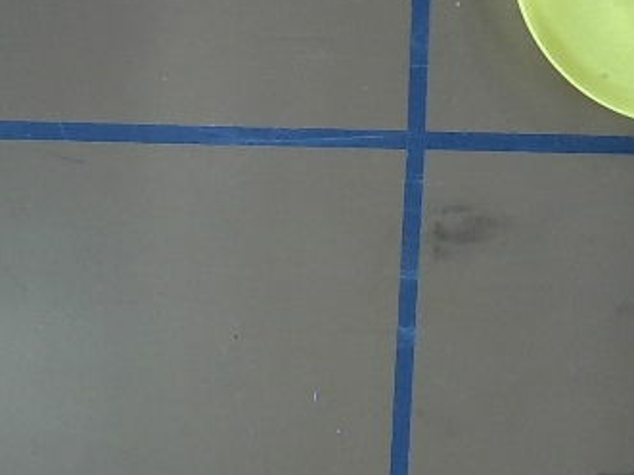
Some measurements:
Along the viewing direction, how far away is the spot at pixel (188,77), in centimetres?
45.8 centimetres
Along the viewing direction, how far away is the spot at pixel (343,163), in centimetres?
47.2 centimetres
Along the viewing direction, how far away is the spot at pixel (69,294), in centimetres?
47.2 centimetres
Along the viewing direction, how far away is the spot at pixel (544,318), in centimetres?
49.5 centimetres
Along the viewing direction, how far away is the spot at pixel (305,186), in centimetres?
47.3 centimetres
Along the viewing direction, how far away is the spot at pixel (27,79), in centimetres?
45.2 centimetres
